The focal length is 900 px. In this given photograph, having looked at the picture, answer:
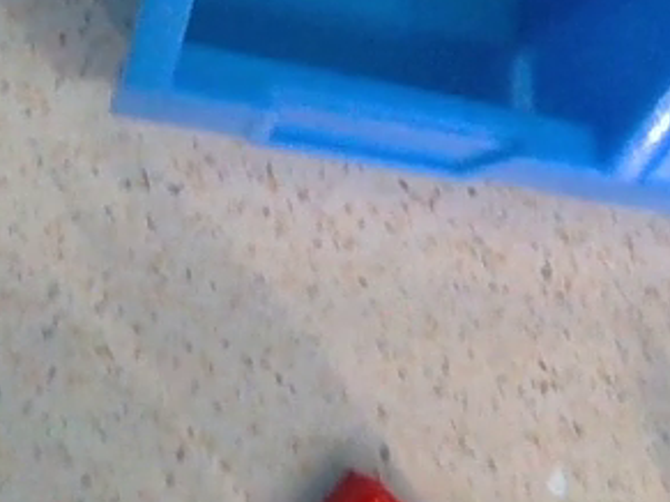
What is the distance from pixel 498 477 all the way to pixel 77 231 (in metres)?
0.156

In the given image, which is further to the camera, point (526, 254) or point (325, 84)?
point (526, 254)

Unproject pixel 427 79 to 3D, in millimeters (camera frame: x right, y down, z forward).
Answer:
(32, -60, 307)

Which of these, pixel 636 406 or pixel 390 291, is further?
pixel 636 406

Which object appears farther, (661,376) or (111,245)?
(661,376)

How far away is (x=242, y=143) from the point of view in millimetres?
286

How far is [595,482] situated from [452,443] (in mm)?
56

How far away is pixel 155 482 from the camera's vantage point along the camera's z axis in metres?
0.267

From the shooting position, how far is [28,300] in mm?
260

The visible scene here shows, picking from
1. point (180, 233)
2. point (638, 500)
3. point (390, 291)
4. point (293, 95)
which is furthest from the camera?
point (638, 500)

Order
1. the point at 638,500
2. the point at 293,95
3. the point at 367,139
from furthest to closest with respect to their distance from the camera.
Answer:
1. the point at 638,500
2. the point at 367,139
3. the point at 293,95

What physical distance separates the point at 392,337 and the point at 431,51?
0.099 meters

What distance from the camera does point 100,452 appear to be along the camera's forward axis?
263mm

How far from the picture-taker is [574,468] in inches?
12.31

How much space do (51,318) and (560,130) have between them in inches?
6.19

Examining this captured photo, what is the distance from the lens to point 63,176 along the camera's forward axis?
26.7 cm

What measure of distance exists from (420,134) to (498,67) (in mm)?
85

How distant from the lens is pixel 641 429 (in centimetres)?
32.3

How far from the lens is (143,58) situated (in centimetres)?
21.5

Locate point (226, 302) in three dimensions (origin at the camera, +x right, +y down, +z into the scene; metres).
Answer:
(-0.033, 0.015, 0.279)

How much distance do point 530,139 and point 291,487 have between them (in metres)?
0.126

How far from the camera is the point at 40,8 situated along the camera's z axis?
0.883 ft

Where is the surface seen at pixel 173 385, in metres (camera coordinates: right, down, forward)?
(-0.048, 0.039, 0.272)
